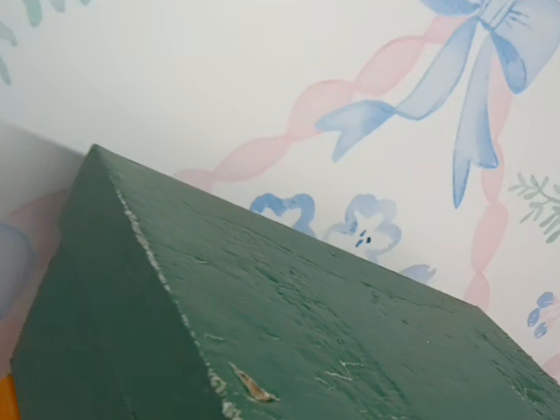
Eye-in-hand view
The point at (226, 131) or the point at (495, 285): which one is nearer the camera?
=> The point at (226, 131)
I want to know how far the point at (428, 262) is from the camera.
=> 47.7 centimeters
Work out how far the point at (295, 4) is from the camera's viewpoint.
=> 34.8 centimeters
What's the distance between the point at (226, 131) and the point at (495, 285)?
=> 31.3 centimeters
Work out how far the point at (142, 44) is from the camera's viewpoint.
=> 32.4 centimeters
